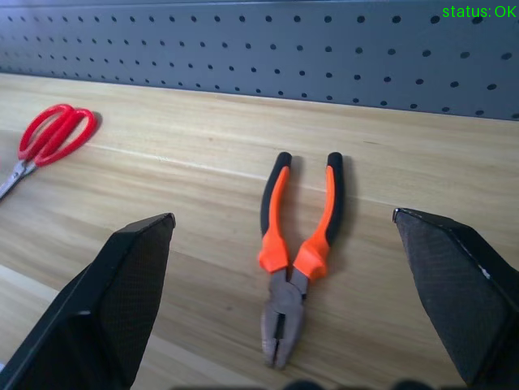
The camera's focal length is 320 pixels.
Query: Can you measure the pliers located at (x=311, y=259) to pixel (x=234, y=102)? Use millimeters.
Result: Around 196 mm
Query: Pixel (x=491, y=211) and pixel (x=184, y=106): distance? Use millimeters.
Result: Around 287 mm
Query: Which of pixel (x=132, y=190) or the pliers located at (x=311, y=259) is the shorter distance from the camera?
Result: The pliers located at (x=311, y=259)
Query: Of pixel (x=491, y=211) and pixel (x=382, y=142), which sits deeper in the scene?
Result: Pixel (x=382, y=142)
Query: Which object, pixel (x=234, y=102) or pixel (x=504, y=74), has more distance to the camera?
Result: Pixel (x=234, y=102)
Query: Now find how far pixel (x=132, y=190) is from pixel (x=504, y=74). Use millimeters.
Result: Around 304 mm
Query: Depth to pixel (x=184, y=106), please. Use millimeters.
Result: Around 339 mm
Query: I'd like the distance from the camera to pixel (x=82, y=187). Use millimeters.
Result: Around 298 mm
